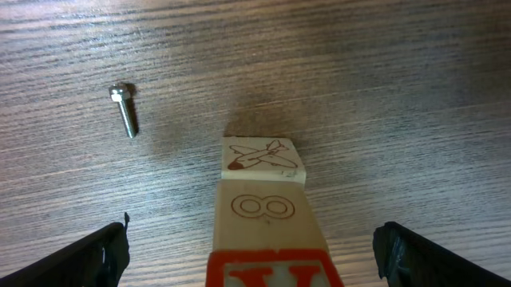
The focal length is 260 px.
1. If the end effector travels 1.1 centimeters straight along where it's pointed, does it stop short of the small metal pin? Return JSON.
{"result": true}
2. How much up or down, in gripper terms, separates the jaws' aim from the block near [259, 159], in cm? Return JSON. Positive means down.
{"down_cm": -2.4}
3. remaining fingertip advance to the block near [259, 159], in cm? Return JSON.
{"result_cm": 1.5}
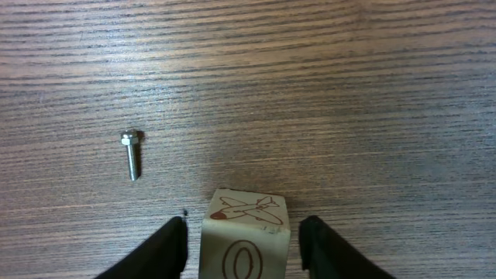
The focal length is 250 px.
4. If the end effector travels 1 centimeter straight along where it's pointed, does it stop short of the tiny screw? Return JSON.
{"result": true}
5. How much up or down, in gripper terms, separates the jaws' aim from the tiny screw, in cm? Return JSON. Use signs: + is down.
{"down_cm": -2.5}
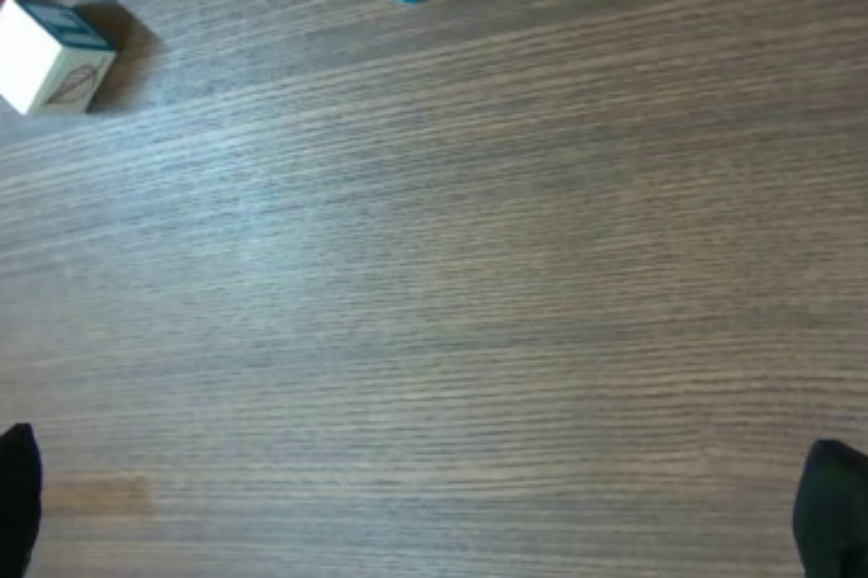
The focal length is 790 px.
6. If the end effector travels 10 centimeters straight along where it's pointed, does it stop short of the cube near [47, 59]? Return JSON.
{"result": true}
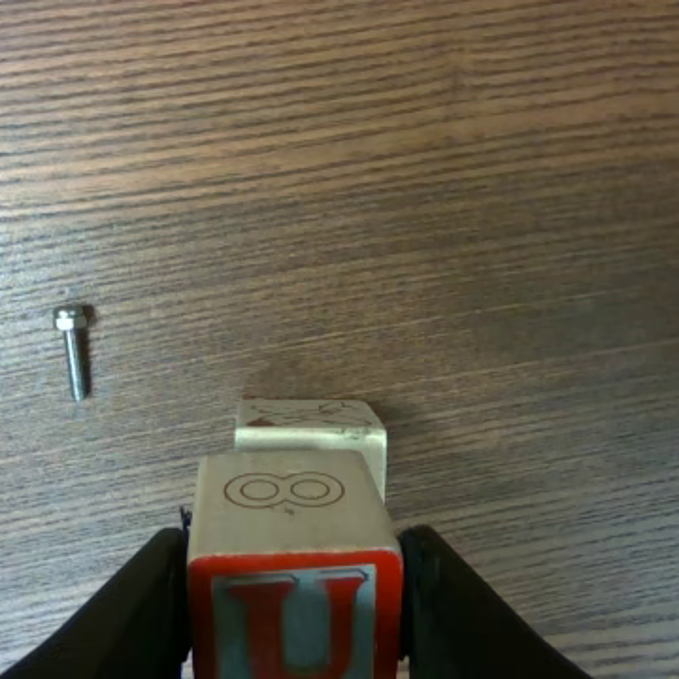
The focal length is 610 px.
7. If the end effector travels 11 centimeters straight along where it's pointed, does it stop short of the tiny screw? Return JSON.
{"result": false}
